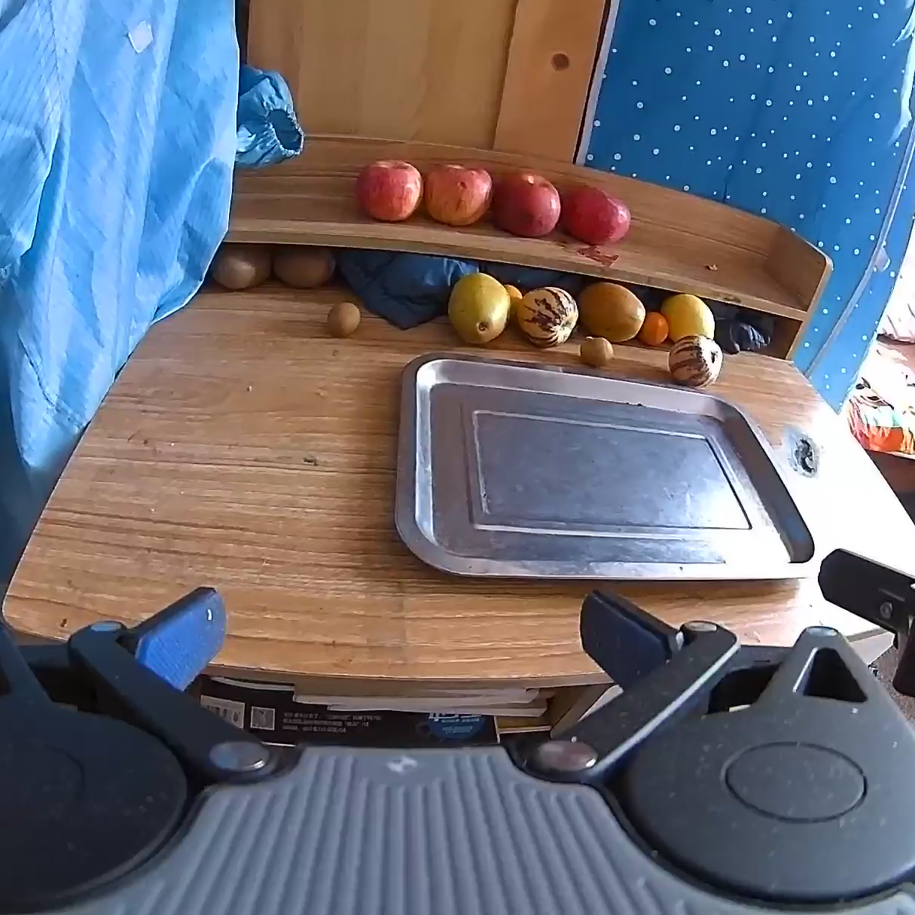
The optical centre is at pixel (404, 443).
With the camera at the origin and axes x right, y down, z forward, what are the coordinates of the lemon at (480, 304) in inches?
[2.5, -4.9, 17.5]

